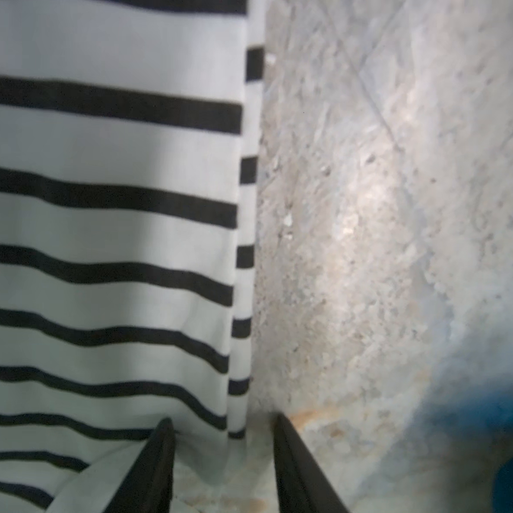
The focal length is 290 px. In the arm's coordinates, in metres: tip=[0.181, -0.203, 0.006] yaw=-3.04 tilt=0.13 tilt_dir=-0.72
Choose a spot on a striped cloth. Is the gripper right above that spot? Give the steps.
Striped cloth: pixel (37, 138)
Spot straight below the gripper: (221, 433)
Offset right in the picture ≈ -0.040 m
Offset up in the picture ≈ 0.082 m
Picture right, in the arm's axes = (cos(yaw), sin(yaw)) = (cos(-3.04), sin(-3.04)) = (-0.995, -0.101)
Picture up, in the arm's axes = (-sin(yaw), cos(yaw)) = (0.101, -0.995)
Move = offset right * picture right + offset up * picture up = -0.040 * (-0.995, -0.101) + 0.082 * (0.101, -0.995) = (0.048, -0.078) m
Target = tip + move = (0.181, -0.203) + (0.048, -0.078) = (0.229, -0.281) m
Distance to move = sqrt(0.048^2 + (-0.078)^2) = 0.092 m
Lined up (within 0.02 m)? 0.092 >= 0.02, so no
